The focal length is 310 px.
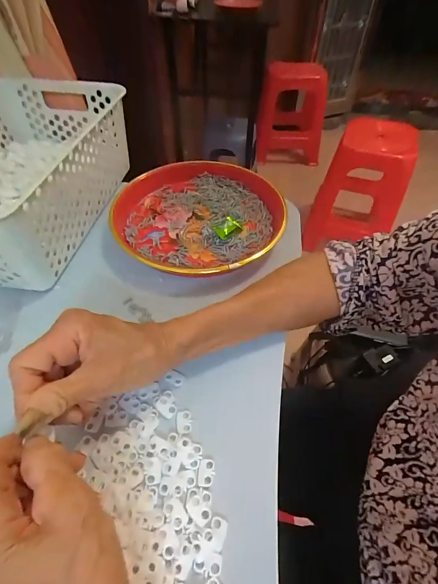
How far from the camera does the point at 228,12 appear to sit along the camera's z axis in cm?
139.0

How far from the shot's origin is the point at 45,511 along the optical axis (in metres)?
0.154

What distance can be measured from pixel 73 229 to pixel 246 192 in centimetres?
24.2

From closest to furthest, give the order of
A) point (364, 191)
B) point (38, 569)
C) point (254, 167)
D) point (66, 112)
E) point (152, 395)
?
point (38, 569) < point (152, 395) < point (66, 112) < point (364, 191) < point (254, 167)

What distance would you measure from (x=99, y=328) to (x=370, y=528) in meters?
0.308

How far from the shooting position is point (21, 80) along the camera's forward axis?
454 mm

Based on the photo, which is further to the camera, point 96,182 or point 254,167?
point 254,167

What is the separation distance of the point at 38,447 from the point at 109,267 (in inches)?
8.87

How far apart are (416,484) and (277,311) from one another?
0.671 feet

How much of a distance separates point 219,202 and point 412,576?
0.439 meters

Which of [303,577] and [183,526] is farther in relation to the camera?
[303,577]

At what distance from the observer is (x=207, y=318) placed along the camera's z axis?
260 millimetres

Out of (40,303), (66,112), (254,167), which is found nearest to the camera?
(40,303)

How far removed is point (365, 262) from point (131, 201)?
1.012 feet

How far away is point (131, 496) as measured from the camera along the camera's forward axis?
0.715 feet

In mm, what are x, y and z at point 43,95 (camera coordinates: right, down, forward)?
(-263, -295, 464)

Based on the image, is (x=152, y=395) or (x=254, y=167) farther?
(x=254, y=167)

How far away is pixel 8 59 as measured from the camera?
17.12 inches

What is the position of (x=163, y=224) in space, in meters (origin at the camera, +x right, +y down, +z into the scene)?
(-0.075, -0.091, 0.418)

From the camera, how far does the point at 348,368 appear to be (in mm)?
680

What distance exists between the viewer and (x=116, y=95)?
0.439 m

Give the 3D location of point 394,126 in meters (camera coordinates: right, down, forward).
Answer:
(0.721, -0.681, 1.276)

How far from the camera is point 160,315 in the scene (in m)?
0.329
